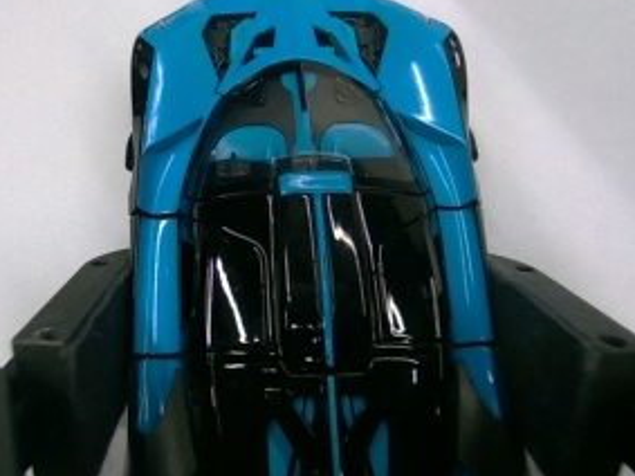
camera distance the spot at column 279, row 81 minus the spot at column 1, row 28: -33 millimetres
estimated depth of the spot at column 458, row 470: 74 millimetres
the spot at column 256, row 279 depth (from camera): 74 millimetres
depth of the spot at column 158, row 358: 72 millimetres
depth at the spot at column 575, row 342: 68 millimetres
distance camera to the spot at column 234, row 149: 80 millimetres
